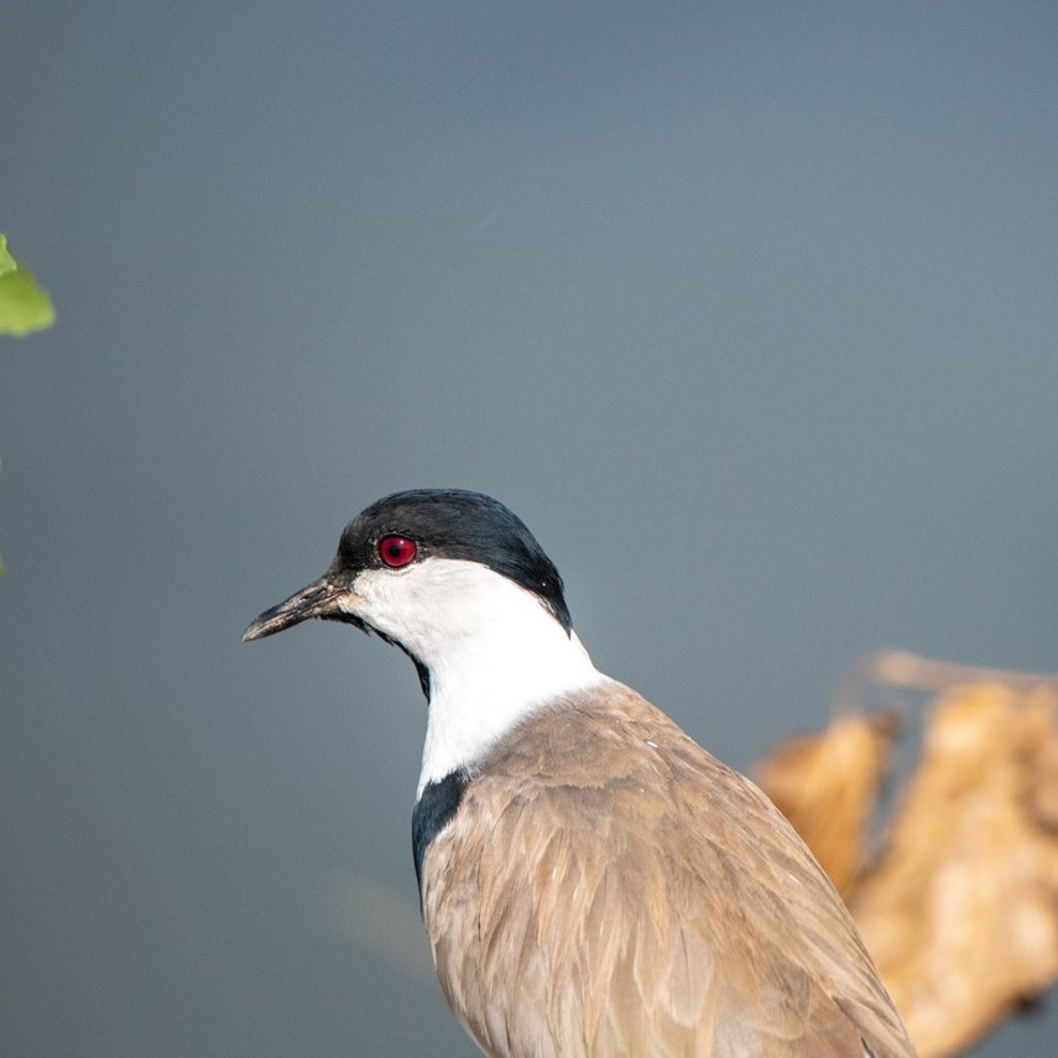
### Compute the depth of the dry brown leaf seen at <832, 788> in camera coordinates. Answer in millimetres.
590 millimetres from the camera.

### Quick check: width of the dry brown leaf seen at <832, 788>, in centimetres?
3.4 centimetres wide.

